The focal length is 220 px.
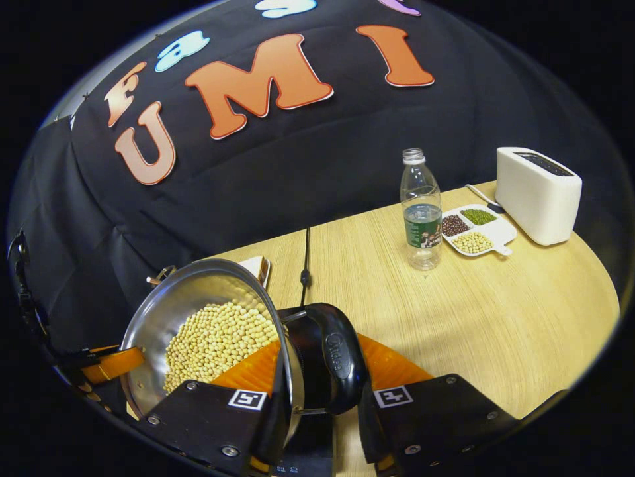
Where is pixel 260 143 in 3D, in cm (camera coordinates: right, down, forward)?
(-15.3, -29.4, 51.3)

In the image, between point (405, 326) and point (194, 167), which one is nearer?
point (405, 326)

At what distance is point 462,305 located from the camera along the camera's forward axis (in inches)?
10.19

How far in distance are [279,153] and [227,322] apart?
496 mm

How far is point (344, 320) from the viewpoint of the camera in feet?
0.419

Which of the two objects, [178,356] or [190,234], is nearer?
[178,356]

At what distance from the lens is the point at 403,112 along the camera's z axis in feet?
1.553

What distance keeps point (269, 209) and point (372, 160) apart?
35.3 cm

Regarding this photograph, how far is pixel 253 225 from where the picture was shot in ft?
2.236

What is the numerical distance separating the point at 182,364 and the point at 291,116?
0.628 m

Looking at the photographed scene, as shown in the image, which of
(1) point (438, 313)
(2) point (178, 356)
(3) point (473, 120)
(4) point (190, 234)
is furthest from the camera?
(4) point (190, 234)

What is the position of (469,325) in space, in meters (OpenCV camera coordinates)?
(0.221, 0.140, 0.224)

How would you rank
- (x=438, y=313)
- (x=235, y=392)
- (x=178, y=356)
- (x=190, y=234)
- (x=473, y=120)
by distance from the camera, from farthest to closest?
(x=190, y=234), (x=473, y=120), (x=438, y=313), (x=178, y=356), (x=235, y=392)

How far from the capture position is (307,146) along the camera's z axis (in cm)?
53.6

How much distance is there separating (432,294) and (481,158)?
0.599 m

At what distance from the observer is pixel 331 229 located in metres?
0.585

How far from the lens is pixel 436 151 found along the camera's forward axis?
1.744ft

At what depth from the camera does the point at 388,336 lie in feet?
0.892

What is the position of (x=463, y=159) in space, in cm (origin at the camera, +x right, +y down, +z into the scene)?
(47.7, -29.8, 53.2)

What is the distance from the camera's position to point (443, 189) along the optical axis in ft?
1.966

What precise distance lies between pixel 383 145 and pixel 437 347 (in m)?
0.570

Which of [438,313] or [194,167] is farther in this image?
[194,167]

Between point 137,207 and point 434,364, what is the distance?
39.64 inches
